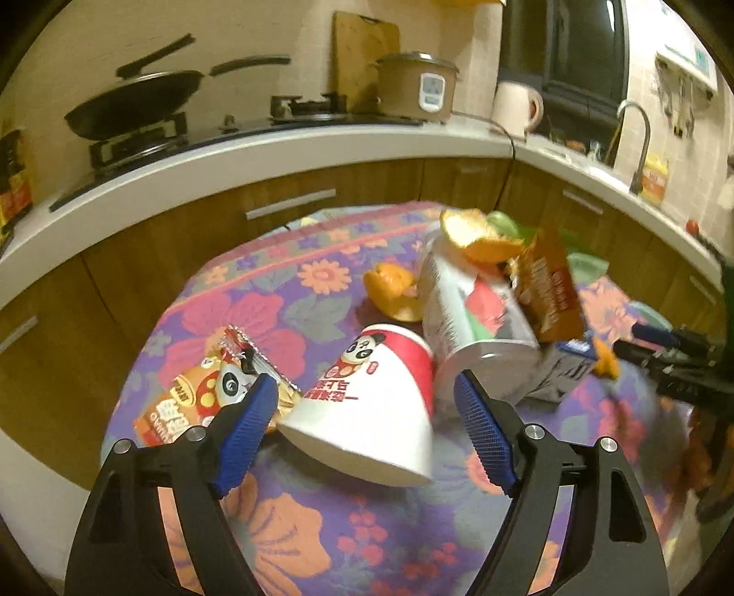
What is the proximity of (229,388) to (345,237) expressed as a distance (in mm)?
231

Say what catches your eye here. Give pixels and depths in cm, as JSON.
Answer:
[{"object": "snack wrapper", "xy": [201, 398], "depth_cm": 15.1}, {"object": "white crumpled pack", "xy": [467, 321], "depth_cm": 14.9}]

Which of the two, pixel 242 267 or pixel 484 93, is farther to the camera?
pixel 484 93

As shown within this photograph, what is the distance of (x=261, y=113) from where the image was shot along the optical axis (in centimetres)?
71.8

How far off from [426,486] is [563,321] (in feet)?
0.41

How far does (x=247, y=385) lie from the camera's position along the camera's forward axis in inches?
6.40

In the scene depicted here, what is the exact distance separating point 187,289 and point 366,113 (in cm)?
85.3

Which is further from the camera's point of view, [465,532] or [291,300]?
[291,300]

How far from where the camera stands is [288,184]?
355 mm

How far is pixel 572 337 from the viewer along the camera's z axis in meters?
0.13

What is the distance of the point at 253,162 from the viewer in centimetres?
29.5

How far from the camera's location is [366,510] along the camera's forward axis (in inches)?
4.93

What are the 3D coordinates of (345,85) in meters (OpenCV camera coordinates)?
(-0.075, -0.770, 0.778)

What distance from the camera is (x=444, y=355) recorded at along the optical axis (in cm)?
15.0

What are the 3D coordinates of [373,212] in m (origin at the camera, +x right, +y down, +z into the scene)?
(0.009, -0.131, 0.392)

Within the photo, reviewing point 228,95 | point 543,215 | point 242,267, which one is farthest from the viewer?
point 543,215

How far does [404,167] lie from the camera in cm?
48.7

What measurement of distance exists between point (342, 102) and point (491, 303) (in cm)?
73.1
